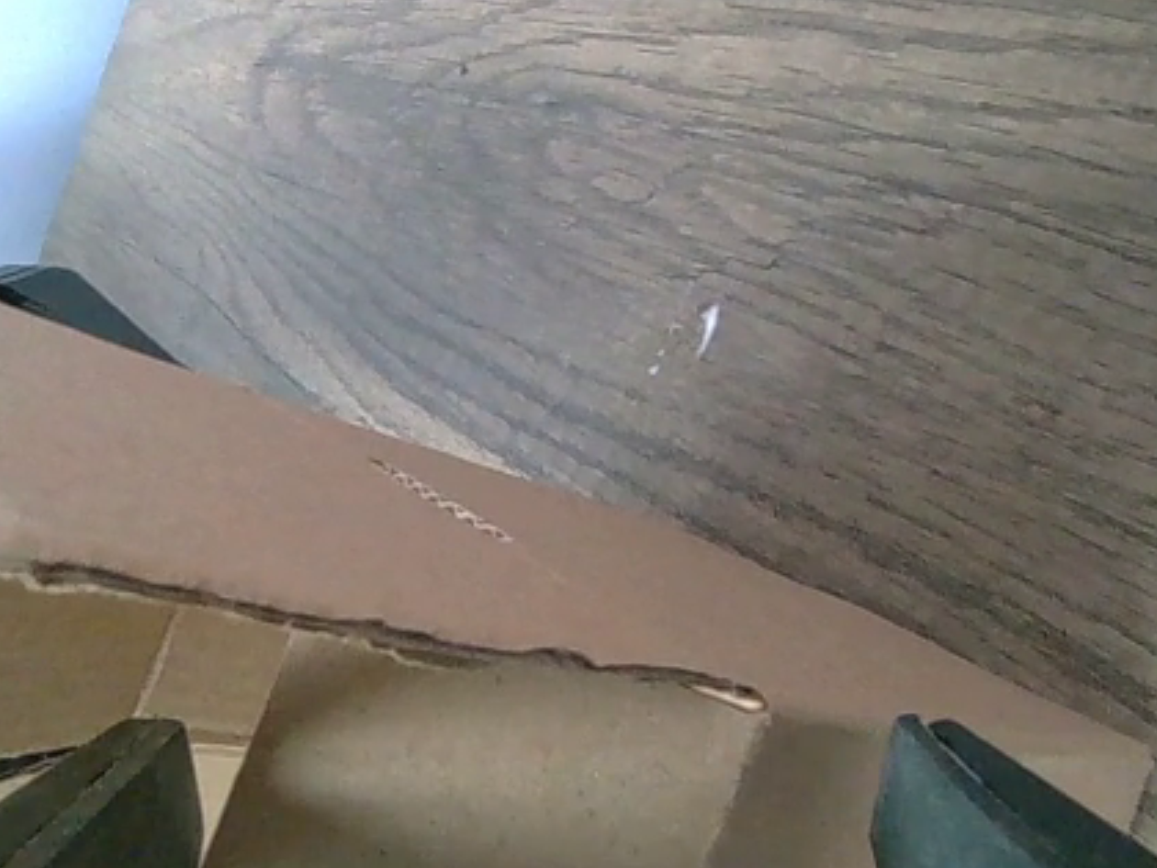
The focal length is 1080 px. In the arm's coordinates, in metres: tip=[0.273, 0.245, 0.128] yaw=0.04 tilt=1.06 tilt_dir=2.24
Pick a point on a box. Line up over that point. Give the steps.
Box: at (541, 759)
Spot straight below the gripper: (561, 782)
Gap right in the picture ≈ -0.003 m
Gap up in the picture ≈ 0.002 m
Picture right, in the arm's axes = (cos(yaw), sin(yaw)) = (cos(0.04), sin(0.04)) = (0.999, 0.040)
Picture up, in the arm's axes = (-sin(yaw), cos(yaw)) = (-0.040, 0.999)
Move = gap right × picture right + gap up × picture up = -0.003 × (0.999, 0.040) + 0.002 × (-0.040, 0.999) = (-0.003, 0.002) m
Target = tip + move = (0.273, 0.245) + (-0.003, 0.002) = (0.270, 0.247) m
Length of the move = √((-0.003)² + 0.002²) = 0.004 m
Lined up before the move (within 0.02 m)? 0.004 < 0.02, so yes
